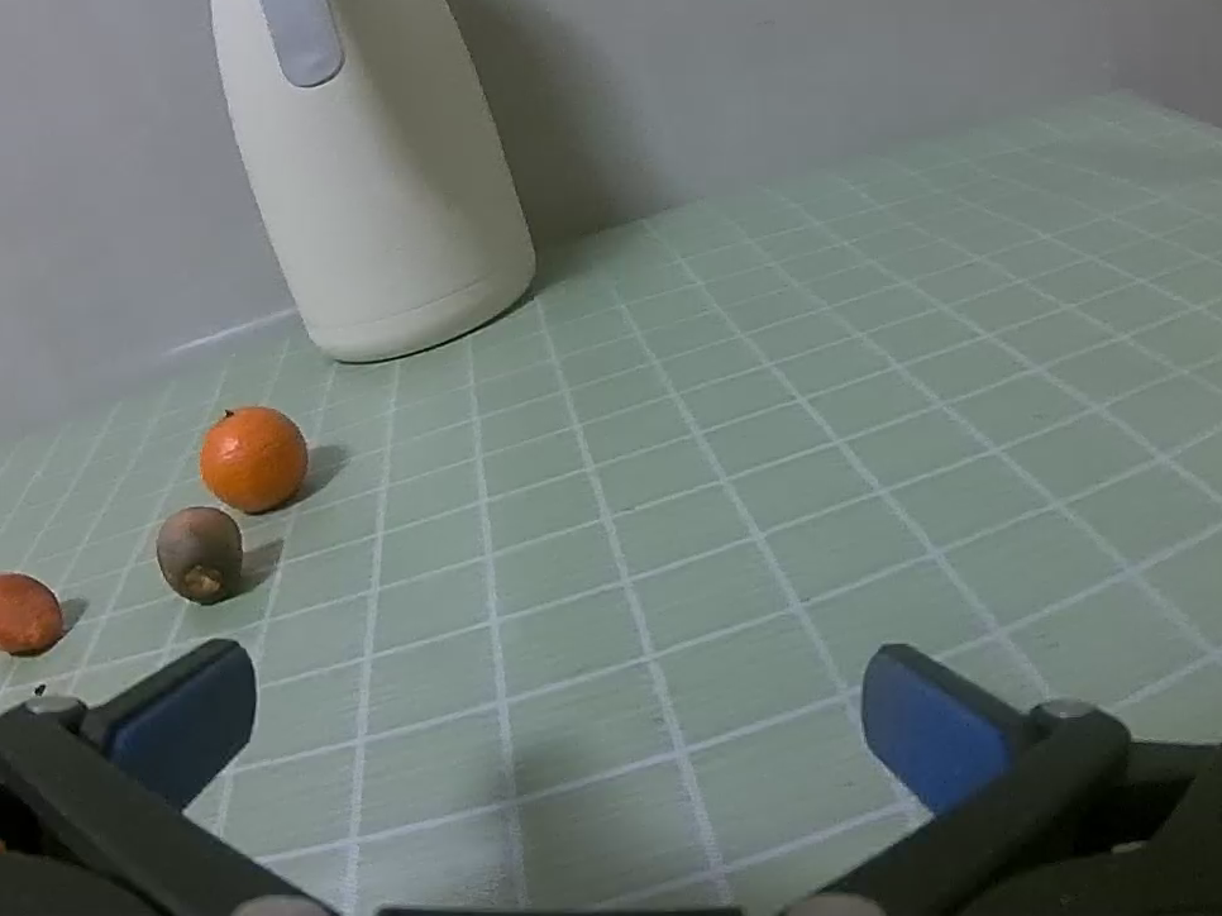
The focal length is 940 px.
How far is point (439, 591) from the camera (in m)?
0.27
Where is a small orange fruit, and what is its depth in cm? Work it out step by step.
Position in the image: (251, 462)
Edges: (253, 408), (253, 511)
Size in pixels = 511 - 408 = 103 px
Real size ≈ 3.9 cm
Depth = focal length × real size / size in pixels = 940 × 3.9 / 103 = 35.6 cm
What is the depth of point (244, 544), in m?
0.33
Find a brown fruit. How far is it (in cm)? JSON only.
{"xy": [12, 610], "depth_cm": 29.4}
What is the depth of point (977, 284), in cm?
34.4
